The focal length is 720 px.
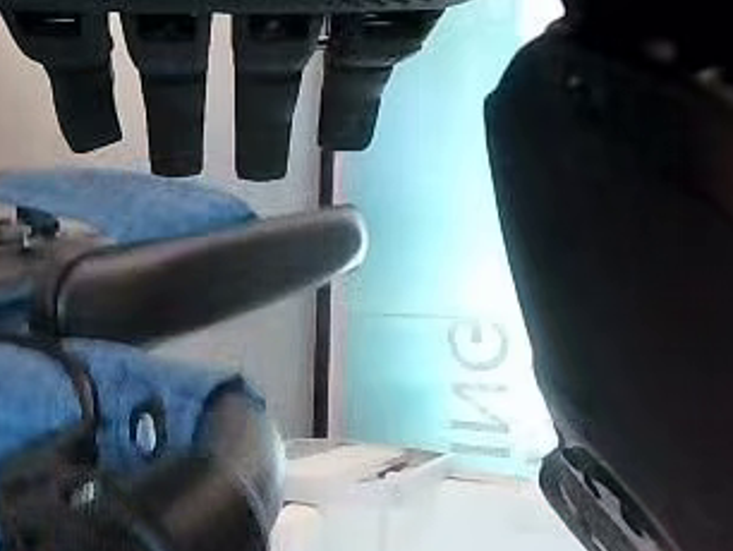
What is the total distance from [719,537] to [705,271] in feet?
0.102

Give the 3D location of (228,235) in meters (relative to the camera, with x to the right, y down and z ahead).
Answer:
(-0.065, -0.020, 0.331)

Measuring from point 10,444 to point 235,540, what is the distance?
0.095 metres

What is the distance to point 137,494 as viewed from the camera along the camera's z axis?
0.306ft

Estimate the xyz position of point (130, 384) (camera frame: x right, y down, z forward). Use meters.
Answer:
(-0.052, 0.024, 0.154)

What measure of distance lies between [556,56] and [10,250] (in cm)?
22.8

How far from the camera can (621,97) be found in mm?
69

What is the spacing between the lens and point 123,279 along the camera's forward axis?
0.808 feet

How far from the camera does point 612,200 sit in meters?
0.075

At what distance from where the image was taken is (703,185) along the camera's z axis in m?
0.067

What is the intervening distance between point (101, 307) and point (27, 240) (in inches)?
1.84

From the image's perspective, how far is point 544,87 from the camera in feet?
0.246

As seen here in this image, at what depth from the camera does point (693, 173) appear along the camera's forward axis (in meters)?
0.067

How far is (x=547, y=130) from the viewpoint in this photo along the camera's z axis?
76mm

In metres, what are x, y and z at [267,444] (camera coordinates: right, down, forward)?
(-0.020, 0.033, 0.143)

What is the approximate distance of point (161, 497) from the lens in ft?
0.312
